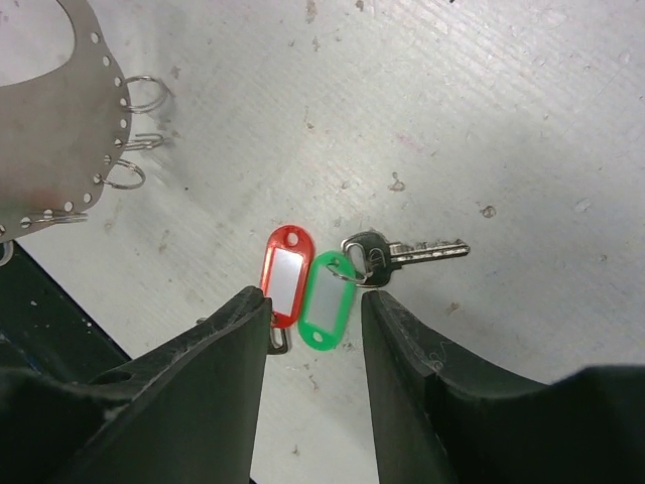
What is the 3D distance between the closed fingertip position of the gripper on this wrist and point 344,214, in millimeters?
53

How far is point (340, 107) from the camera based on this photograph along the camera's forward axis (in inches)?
7.12

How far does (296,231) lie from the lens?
0.199 meters

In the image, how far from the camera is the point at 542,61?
6.01 inches

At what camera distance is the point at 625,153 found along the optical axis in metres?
0.150

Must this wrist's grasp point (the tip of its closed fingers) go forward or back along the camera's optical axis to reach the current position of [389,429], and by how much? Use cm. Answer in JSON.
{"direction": "back", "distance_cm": 6.0}

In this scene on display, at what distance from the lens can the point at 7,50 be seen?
9.29 inches

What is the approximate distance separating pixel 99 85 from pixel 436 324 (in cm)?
17.1

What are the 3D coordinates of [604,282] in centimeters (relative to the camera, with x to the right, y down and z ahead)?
(10.5, 1.5, 16.2)

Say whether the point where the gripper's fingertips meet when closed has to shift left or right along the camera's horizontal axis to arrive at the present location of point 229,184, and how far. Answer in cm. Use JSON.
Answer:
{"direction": "left", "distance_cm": 4.1}

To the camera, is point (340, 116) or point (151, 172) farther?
point (151, 172)

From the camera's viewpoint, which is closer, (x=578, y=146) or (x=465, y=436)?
(x=465, y=436)

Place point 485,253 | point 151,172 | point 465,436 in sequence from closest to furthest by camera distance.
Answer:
point 465,436
point 485,253
point 151,172

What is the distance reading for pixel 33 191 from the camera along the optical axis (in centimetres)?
16.3

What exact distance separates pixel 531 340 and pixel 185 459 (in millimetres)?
153

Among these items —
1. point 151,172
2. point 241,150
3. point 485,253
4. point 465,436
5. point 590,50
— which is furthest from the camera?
point 151,172

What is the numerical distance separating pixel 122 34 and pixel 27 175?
0.296 feet

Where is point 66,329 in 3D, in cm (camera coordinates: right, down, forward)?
(-16.0, 5.4, 27.1)

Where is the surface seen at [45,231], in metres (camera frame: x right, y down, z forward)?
(-0.164, -0.006, 0.257)

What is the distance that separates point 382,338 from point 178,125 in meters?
0.158

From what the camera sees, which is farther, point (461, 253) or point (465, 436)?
point (461, 253)

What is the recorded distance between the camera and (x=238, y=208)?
208mm

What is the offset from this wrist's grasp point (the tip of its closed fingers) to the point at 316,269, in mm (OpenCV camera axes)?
(1, -5, 51)

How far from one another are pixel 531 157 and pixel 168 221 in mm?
170

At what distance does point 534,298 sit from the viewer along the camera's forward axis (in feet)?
0.563

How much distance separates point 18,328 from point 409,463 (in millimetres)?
303

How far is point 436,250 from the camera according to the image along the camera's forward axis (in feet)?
0.590
